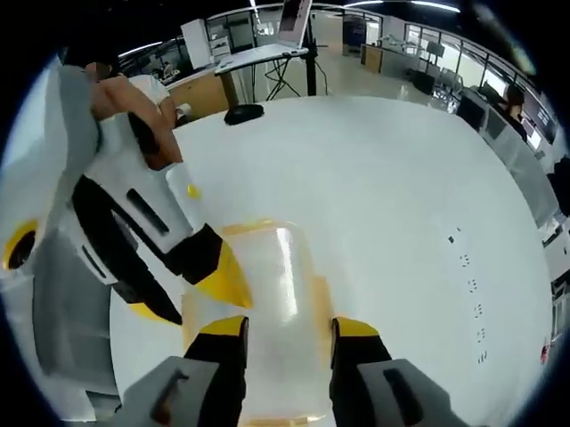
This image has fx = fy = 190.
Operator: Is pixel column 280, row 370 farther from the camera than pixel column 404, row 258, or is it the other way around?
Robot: Pixel column 404, row 258
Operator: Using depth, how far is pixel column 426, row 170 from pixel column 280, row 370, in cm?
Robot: 40.3 centimeters
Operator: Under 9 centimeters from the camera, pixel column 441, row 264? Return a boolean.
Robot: False
